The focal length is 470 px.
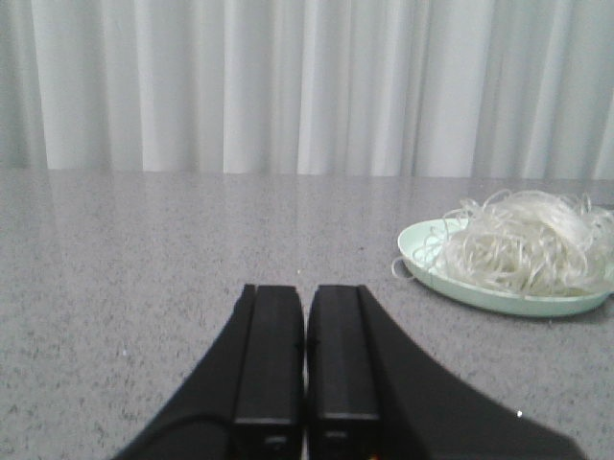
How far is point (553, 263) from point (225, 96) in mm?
565

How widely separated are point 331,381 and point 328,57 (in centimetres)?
72.8

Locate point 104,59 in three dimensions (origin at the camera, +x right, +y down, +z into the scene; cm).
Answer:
(-32.3, -23.7, 75.3)

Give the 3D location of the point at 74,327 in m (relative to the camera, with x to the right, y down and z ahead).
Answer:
(-0.161, 0.082, 0.326)

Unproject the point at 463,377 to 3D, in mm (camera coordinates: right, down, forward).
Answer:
(94, 102, 286)

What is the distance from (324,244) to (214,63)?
0.416 m

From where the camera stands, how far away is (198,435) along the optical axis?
0.213ft

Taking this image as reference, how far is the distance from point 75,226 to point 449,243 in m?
0.397

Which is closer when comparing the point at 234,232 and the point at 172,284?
the point at 172,284

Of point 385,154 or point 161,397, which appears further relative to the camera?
point 385,154

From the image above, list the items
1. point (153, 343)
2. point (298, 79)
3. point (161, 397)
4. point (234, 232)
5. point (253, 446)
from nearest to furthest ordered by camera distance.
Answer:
point (253, 446) < point (161, 397) < point (153, 343) < point (234, 232) < point (298, 79)

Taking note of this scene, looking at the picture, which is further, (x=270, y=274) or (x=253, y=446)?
(x=270, y=274)

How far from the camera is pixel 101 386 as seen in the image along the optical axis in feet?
0.880

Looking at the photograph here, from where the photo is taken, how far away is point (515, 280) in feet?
1.145

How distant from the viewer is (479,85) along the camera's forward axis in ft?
2.560

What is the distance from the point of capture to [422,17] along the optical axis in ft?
2.501

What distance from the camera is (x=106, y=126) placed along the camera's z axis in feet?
2.589

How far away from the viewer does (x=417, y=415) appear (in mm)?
67

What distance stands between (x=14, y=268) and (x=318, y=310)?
1.330 feet

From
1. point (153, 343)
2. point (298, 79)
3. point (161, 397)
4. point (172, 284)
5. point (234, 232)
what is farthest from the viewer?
point (298, 79)

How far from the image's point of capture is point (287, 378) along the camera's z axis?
81 millimetres

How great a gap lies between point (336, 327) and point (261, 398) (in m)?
0.028

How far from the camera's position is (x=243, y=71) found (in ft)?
2.484
